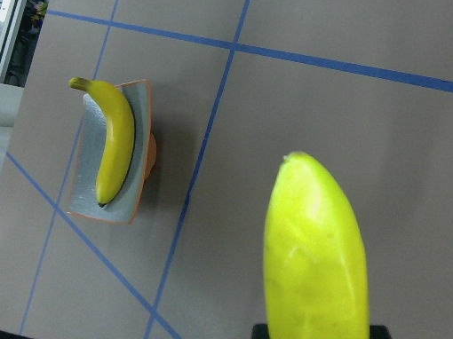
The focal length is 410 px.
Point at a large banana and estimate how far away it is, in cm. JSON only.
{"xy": [316, 298], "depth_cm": 13.0}
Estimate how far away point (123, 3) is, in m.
0.81
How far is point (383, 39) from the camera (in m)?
0.42
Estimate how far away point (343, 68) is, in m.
0.45
